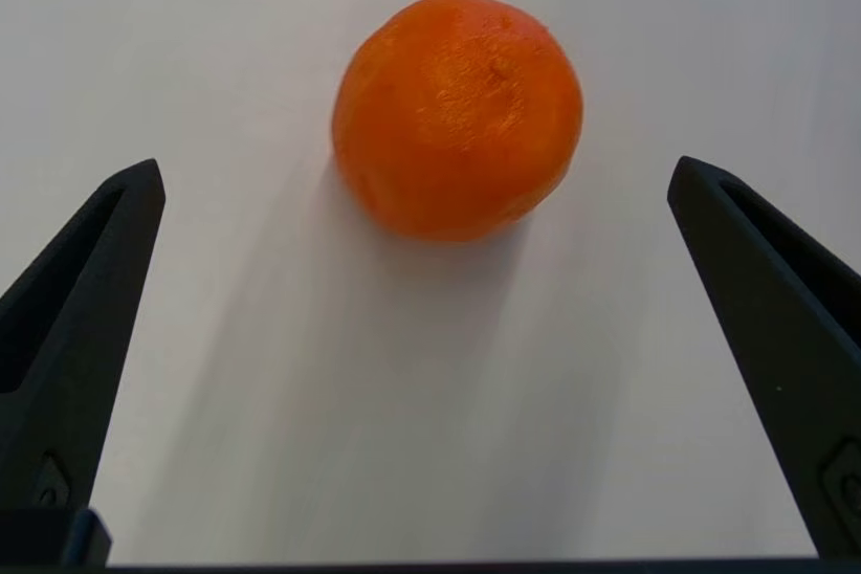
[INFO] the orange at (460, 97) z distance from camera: 179 millimeters
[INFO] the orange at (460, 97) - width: 74 millimeters
